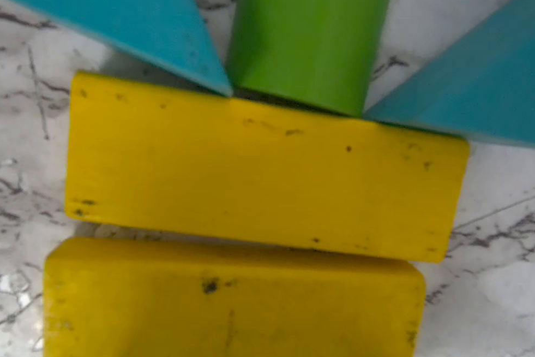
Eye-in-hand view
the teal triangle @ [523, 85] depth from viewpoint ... 2.7 inches
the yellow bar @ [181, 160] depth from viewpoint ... 3.1 inches
